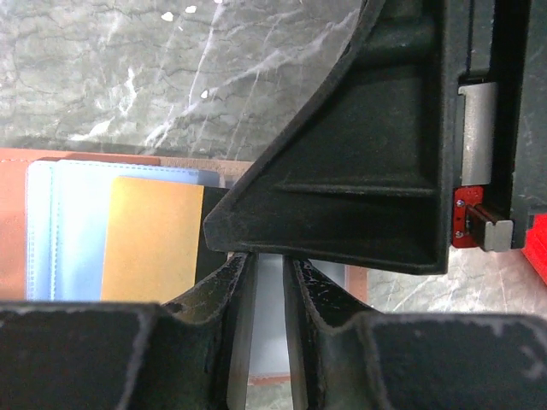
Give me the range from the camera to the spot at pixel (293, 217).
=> 11.6 centimetres.
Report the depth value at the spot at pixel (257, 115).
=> 15.7 centimetres.
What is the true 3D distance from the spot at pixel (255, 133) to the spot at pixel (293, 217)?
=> 5.8 centimetres.
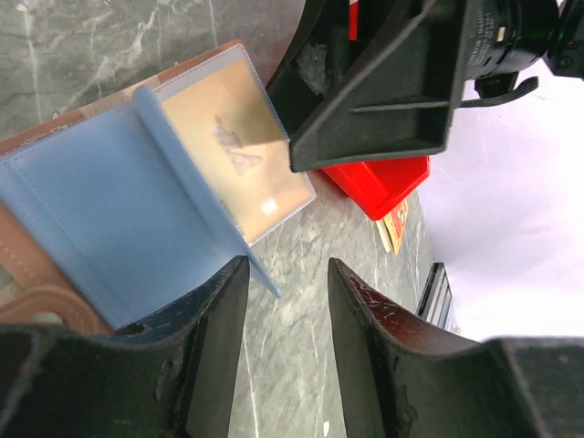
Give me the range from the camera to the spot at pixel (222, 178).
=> 18.5 centimetres.
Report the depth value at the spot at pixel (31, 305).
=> 12.2 centimetres.
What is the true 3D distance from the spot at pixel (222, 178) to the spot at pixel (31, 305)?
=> 9.7 centimetres.
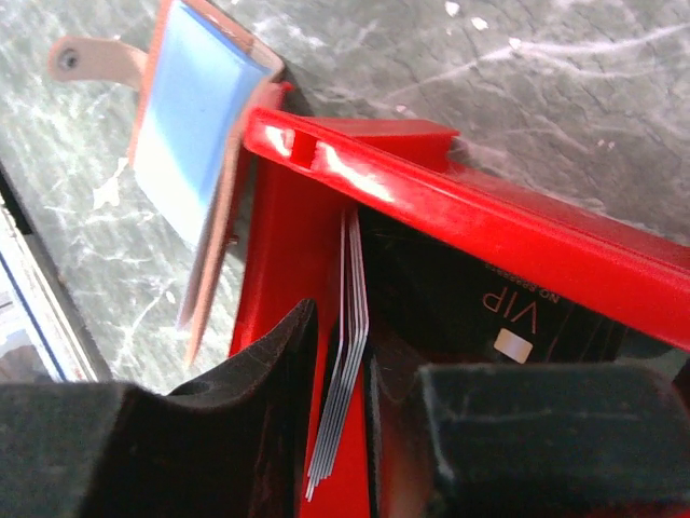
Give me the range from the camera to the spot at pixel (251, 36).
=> 18.2 centimetres.
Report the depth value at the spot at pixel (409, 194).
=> 7.5 centimetres.
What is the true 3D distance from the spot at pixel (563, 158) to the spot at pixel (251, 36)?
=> 13.7 centimetres.
